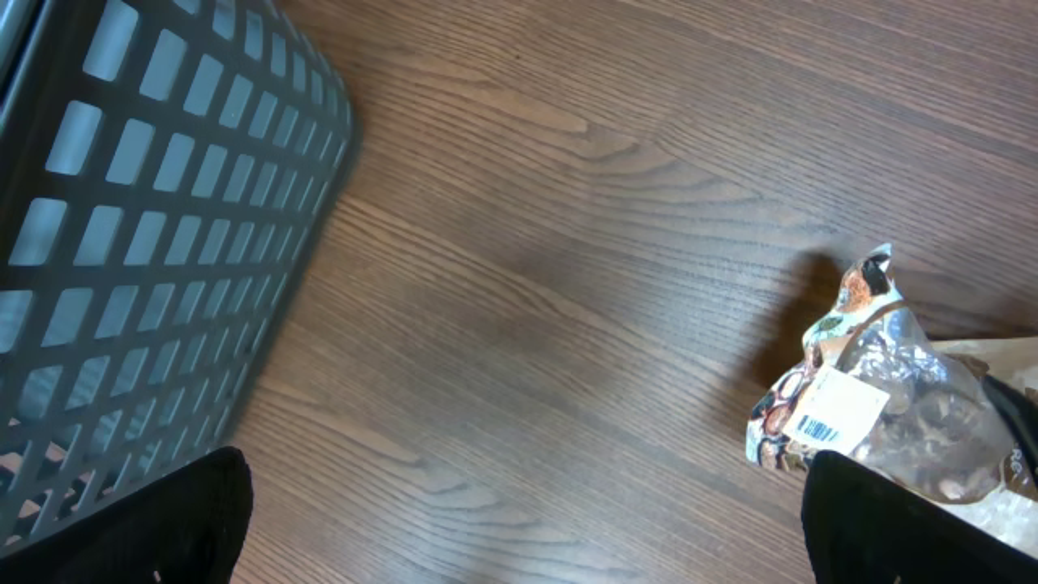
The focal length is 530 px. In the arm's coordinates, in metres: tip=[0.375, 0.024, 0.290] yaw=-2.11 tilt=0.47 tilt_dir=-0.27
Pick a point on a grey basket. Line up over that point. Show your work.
Grey basket: pixel (182, 132)
Going straight down, the gripper lands at: (574, 337)
Offset right in the image ≈ -0.171 m
Offset up in the image ≈ 0.105 m
Image right, in the arm's axes = (cos(yaw), sin(yaw)) = (cos(-2.11), sin(-2.11)) = (-0.513, -0.858)
Image up, in the arm's axes = (-sin(yaw), cos(yaw)) = (0.858, -0.513)
Move = offset right × image right + offset up × image up = -0.171 × (-0.513, -0.858) + 0.105 × (0.858, -0.513) = (0.178, 0.093) m
New position = tip + move = (0.375, 0.024) + (0.178, 0.093) = (0.553, 0.117) m
Length of the move = √(0.178² + 0.093²) = 0.201 m
Lined up before the move (within 0.02 m)? 0.201 ≥ 0.02, so no
